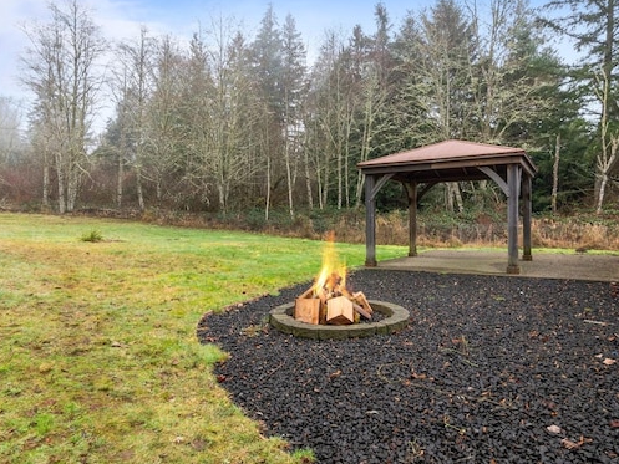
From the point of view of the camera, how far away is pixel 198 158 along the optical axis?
2141 cm

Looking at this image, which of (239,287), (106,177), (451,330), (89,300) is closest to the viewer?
(451,330)

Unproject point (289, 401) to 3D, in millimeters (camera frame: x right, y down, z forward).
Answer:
(-122, 1069, 2631)

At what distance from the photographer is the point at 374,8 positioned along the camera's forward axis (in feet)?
79.2

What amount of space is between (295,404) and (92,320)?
279 centimetres

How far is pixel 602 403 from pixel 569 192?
733 inches

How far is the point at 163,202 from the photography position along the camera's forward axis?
2336cm

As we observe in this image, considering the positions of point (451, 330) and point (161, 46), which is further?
point (161, 46)

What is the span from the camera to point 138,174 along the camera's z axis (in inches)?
875

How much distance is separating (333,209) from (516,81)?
32.0ft

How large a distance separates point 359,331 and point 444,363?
2.93 feet

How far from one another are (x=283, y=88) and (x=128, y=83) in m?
8.35

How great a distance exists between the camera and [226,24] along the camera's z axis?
18932 mm

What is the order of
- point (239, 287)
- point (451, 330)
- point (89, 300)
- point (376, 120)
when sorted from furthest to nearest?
1. point (376, 120)
2. point (239, 287)
3. point (89, 300)
4. point (451, 330)

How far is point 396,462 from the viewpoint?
1.93 metres

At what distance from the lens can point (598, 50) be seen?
1731cm

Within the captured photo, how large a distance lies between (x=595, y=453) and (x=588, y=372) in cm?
113

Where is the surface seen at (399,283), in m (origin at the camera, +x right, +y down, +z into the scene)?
(1.46, 0.82, 6.64)

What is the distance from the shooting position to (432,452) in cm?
199

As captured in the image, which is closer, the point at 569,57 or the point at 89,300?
the point at 89,300

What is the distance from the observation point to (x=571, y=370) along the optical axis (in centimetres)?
290

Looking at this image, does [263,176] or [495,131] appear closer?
[495,131]

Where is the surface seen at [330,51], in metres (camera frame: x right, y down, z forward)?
(1.11, -9.19, 21.08)
